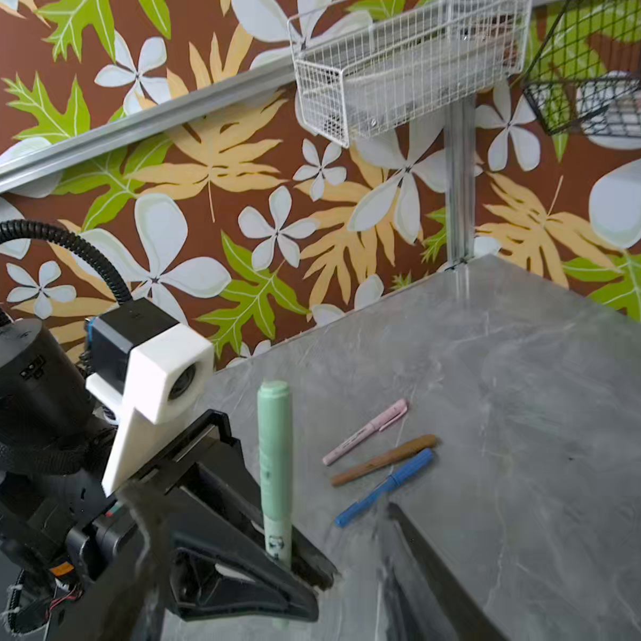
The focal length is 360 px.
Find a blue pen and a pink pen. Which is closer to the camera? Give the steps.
Blue pen: at (423, 457), depth ≈ 42.3 cm
Pink pen: at (398, 408), depth ≈ 48.9 cm
Depths: 42.3 < 48.9
Closer: blue pen
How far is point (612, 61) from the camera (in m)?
0.410
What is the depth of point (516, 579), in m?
0.322
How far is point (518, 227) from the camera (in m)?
0.631
